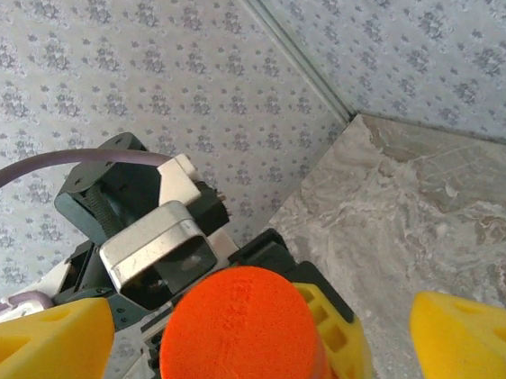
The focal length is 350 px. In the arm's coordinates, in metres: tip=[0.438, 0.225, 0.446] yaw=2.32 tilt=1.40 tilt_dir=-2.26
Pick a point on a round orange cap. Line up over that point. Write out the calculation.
Round orange cap: at (238, 331)
Going straight down, the gripper lands at: (301, 339)
Gap right in the picture ≈ -0.016 m
Gap up in the picture ≈ 0.004 m
Picture right, in the arm's axes = (cos(yaw), sin(yaw)) = (cos(2.32), sin(2.32)) = (-0.681, 0.732)
Picture up, in the arm's axes = (-sin(yaw), cos(yaw)) = (-0.732, -0.681)
Move = gap right × picture right + gap up × picture up = -0.016 × (-0.681, 0.732) + 0.004 × (-0.732, -0.681) = (0.008, -0.014) m
Goal = tip + move = (0.438, 0.225) + (0.008, -0.014) = (0.446, 0.211) m
Distance to move = √(0.008² + (-0.014)²) = 0.016 m
Lined up before the move (within 0.02 m)? 0.016 < 0.02, so yes
